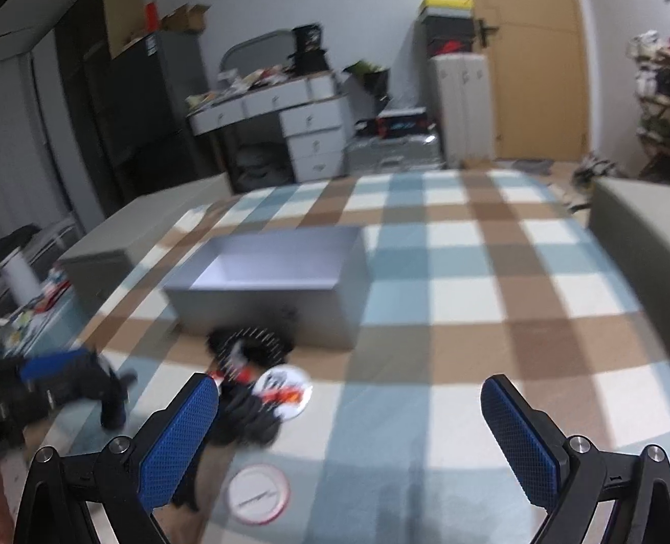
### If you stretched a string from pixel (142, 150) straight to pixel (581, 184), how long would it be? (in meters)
~2.83 m

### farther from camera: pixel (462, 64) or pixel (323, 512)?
Pixel (462, 64)

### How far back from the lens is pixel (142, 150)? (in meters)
~1.88 m

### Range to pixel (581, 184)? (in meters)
~1.28 m

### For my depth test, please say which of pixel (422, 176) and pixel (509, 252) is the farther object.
Pixel (422, 176)

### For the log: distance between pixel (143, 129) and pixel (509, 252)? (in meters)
~2.36 m

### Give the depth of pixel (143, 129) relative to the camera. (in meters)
~1.77 m

